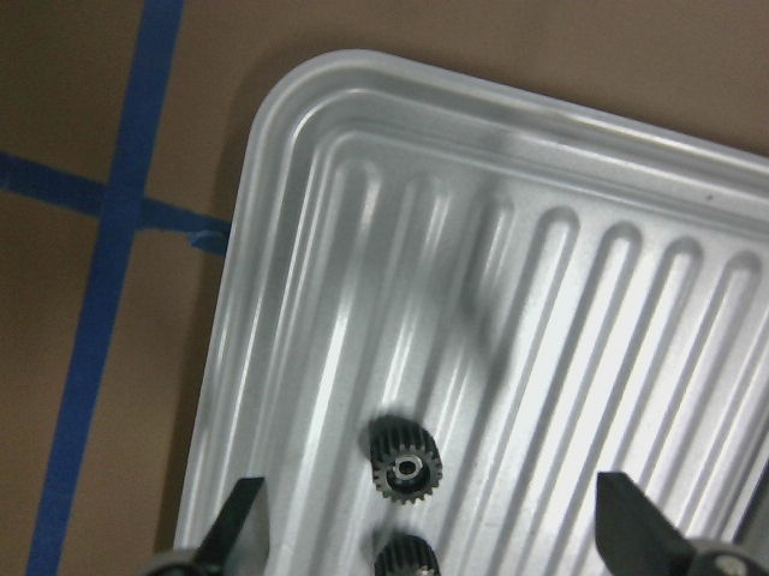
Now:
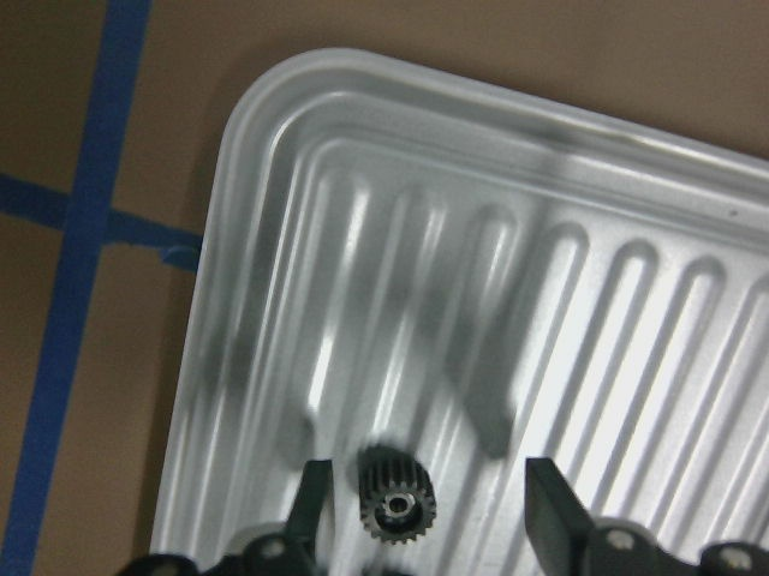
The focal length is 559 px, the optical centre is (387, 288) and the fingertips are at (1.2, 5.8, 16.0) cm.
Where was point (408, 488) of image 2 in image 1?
[417, 451]
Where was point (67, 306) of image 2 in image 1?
[103, 288]
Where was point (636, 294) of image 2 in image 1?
[622, 272]
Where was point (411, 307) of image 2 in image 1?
[418, 286]
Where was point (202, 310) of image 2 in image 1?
[229, 289]
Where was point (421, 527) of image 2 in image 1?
[428, 486]
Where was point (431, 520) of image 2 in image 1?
[438, 480]
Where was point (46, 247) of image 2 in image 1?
[83, 234]
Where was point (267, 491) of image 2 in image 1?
[286, 458]
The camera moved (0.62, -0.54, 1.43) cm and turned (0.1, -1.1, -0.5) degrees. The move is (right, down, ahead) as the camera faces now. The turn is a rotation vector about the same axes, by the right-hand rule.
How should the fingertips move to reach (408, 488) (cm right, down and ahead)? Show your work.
Match in image 1: (417, 451)
Lens distortion: small
Corrected for the turn = (417, 451) rotated by (-0.1, 1.1, 0.5) degrees = (426, 453)
Disparity in y = 453 - 488 = -35 px
Pixels from centre = 453 - 288 = 165 px
Depth = (focal length * move down - pixels from centre * move ahead) / disparity = (559 * (-0.54) - 165 * 1.43) / (-35) = (-301.86 - 235.95) / (-35) = -537.81 / (-35) = 15.4 cm
Right of the camera = (x - centre x) * depth / focal length = (408 - 387) * 15.4 / 559 = 0.6 cm
Down from the camera = (y - centre y) * depth / focal length = (488 - 288) * 15.4 / 559 = 5.5 cm
Offset = (right, down, depth) - fingertips = (0.6, 5.5, 15.4) - (1.2, 5.8, 16.0) = (-0.6, -0.3, -0.6) cm
Is that point where the fingertips would close? yes
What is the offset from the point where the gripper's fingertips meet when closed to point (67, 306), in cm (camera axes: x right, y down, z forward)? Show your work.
Match in image 1: (103, 288)
Lens distortion: small
Corrected for the turn = (103, 288) rotated by (-0.1, 1.1, 0.5) degrees = (116, 287)
Disparity in x = 116 - 67 = 49 px
Pixels from centre = 116 - 387 = -271 px
Depth = (focal length * move right - pixels from centre * move ahead) / disparity = (559 * 0.62 - (-271) * 1.43) / 49 = (346.58 - (-387.53)) / 49 = 734.11 / 49 = 15.0 cm
Right of the camera = (x - centre x) * depth / focal length = (67 - 387) * 15.0 / 559 = -8.6 cm
Down from the camera = (y - centre y) * depth / focal length = (306 - 288) * 15.0 / 559 = 0.5 cm
Offset = (right, down, depth) - fingertips = (-8.6, 0.5, 15.0) - (1.2, 5.8, 16.0) = (-9.8, -5.3, -1.0) cm
Is that point where the fingertips would close? no
